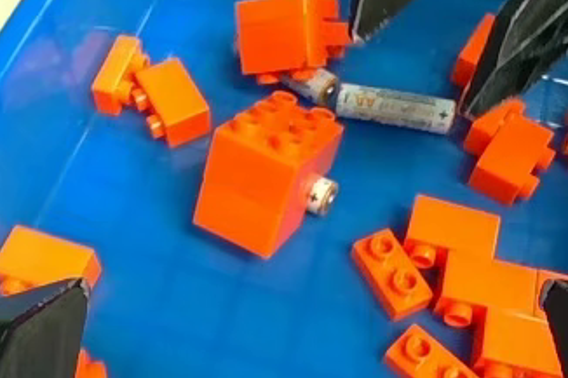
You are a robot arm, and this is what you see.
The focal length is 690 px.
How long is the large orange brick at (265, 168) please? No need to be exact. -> about 5cm
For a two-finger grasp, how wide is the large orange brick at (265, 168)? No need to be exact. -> about 4cm
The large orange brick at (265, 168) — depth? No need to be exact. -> about 20cm
